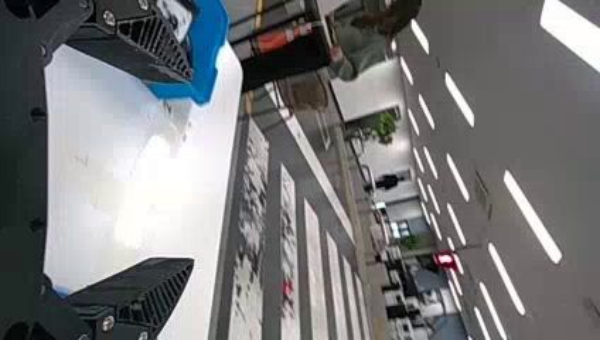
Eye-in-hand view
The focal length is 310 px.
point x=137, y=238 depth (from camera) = 0.38 m
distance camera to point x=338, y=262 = 4.79 m
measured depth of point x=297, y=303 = 2.78 m
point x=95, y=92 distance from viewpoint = 0.38 m
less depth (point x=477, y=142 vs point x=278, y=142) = point x=278, y=142
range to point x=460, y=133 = 6.06 m
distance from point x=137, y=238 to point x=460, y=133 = 6.61 m
